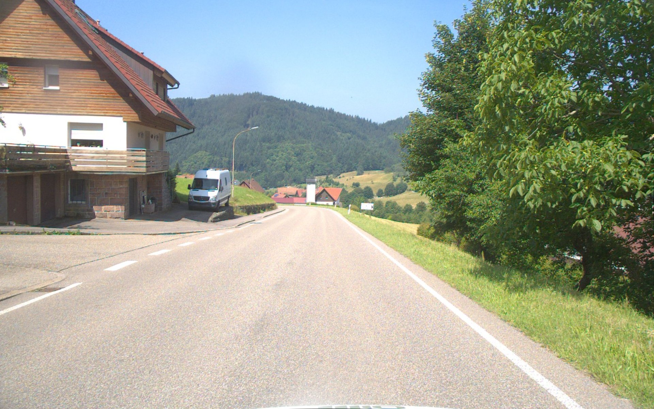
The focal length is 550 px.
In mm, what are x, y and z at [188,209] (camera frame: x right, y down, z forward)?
(-9615, 512, 36760)

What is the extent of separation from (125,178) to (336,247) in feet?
49.7

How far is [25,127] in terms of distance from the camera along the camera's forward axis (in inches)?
1066

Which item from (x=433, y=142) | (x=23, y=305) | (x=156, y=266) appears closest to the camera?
(x=23, y=305)

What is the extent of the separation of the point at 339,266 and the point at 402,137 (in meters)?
13.3

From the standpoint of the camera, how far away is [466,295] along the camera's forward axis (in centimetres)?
905

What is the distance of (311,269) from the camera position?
12.1 meters

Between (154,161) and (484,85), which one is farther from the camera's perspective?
(154,161)

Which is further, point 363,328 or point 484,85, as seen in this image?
point 484,85

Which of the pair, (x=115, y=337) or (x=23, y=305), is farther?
(x=23, y=305)

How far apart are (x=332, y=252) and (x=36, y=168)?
14.2 metres

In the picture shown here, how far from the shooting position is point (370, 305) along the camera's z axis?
315 inches

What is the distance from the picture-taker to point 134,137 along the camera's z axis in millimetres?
29247

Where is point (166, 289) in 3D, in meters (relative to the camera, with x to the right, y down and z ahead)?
(-2.78, 1.41, 9.23)

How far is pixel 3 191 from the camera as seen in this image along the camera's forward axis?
834 inches

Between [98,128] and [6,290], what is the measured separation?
68.3ft

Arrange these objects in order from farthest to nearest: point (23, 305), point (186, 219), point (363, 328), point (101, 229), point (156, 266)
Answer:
point (186, 219) → point (101, 229) → point (156, 266) → point (23, 305) → point (363, 328)

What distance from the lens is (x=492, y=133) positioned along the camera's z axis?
29.4 ft

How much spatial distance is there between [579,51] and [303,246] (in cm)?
1088

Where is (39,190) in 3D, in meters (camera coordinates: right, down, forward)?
(-13.03, -0.44, 24.49)

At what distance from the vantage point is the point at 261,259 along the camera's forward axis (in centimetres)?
1372

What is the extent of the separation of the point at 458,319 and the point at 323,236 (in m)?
16.0

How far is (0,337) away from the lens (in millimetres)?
6057
